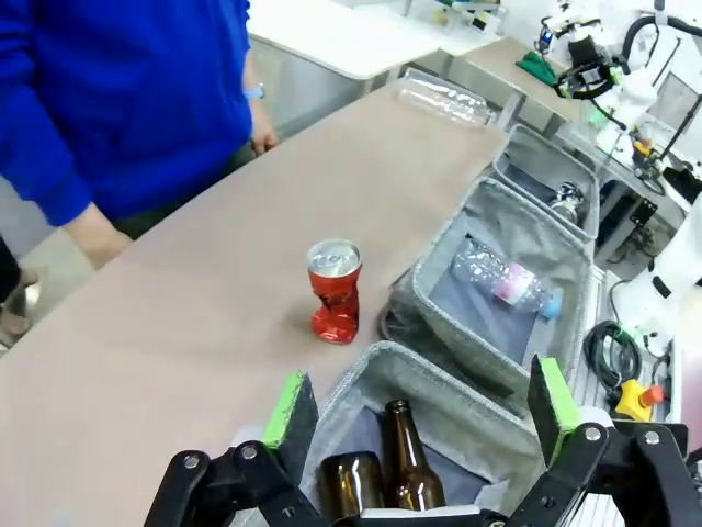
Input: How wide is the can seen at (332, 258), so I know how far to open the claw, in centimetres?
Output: 4.2 cm or so.
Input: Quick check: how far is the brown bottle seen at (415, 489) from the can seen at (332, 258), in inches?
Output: Estimated: 8.9 in.
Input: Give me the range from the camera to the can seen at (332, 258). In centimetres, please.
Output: Depth: 37.2 cm.
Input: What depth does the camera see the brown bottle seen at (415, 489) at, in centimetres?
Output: Around 31.4 cm.
